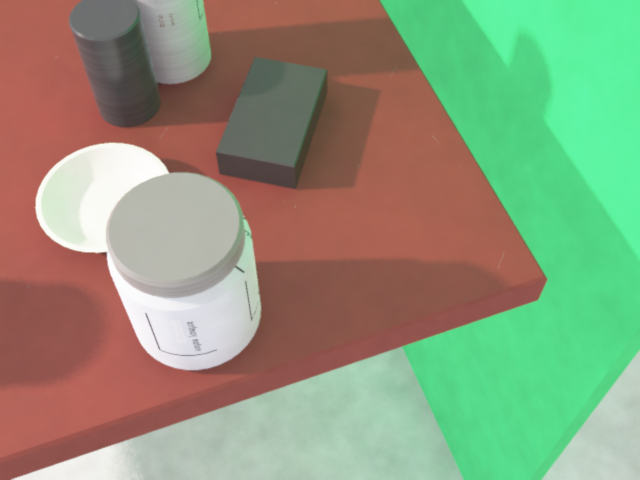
the jar width (millimeters) = 69
object width the box (millimeters) = 54
sensor-to-jar distance (millimeters) = 378
the jar at (185, 269) / the cylinder at (116, 60) distance (millimeters) = 184
the jar end-to-end length (millimeters) = 110
